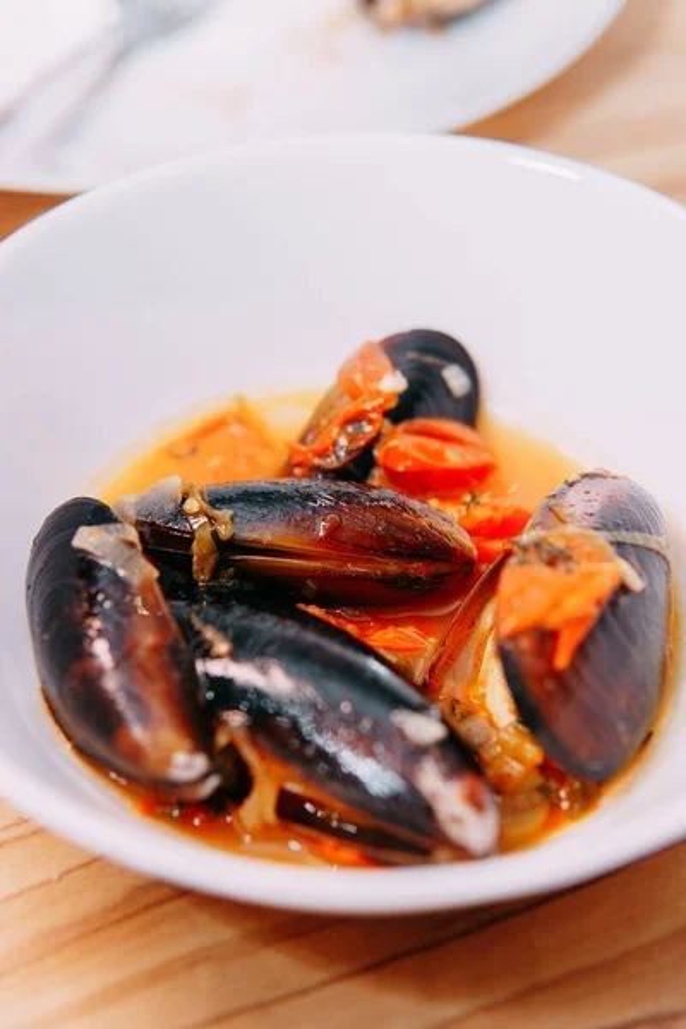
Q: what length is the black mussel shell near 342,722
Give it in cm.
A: 6.5
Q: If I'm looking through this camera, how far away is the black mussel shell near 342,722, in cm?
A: 25.5
